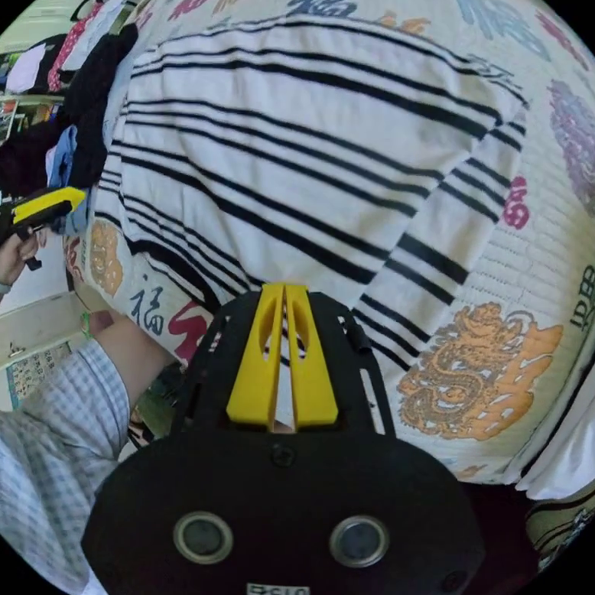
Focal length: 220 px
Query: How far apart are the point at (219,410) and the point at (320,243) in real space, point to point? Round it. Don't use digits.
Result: fifteen centimetres
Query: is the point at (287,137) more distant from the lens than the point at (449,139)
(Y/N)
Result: Y
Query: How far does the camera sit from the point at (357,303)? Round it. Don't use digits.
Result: nineteen centimetres
